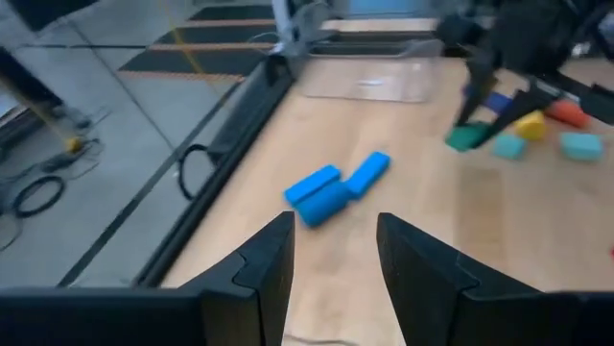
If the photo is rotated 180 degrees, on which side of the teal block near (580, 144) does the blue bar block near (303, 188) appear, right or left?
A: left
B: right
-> B
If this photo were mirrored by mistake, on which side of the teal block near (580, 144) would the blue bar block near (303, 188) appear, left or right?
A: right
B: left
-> A
